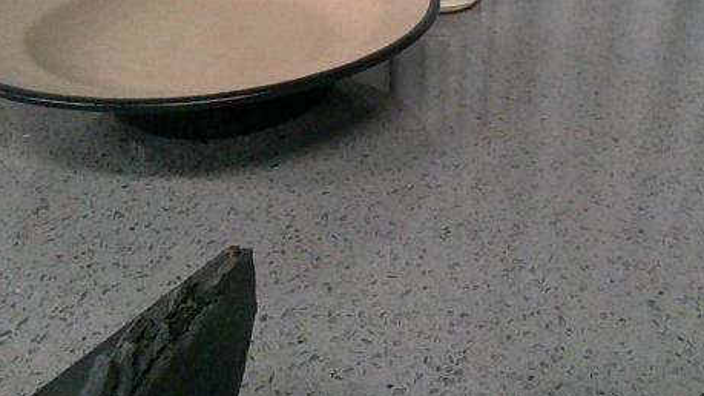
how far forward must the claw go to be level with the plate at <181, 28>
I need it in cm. 23.1 centimeters
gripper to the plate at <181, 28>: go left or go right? left
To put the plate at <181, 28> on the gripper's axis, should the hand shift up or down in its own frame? down
